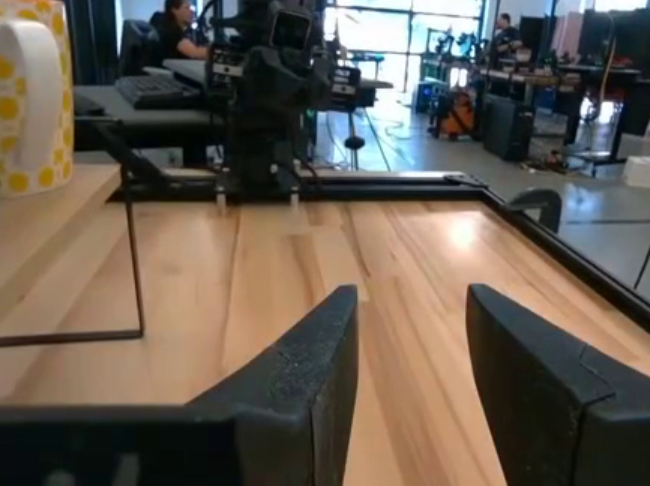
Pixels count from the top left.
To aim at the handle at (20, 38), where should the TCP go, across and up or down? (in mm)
left 178, up 56
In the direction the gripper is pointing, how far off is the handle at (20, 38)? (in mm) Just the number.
151
